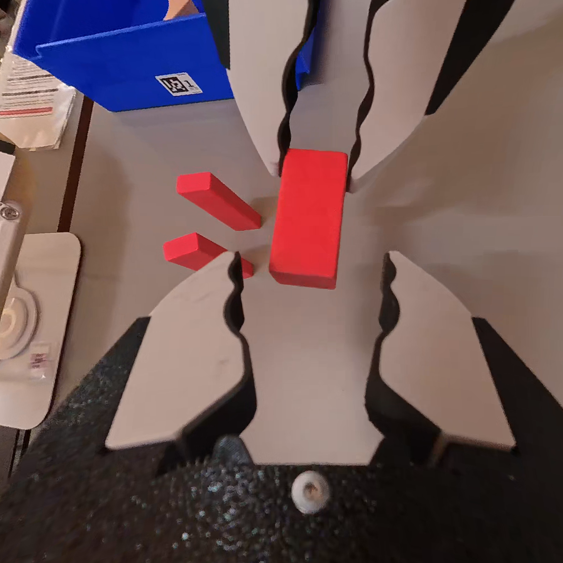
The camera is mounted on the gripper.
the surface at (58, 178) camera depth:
45 centimetres
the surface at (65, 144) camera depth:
46 centimetres
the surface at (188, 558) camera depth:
4 centimetres
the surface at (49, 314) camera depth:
40 centimetres
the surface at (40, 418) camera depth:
37 centimetres
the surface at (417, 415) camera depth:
6 centimetres
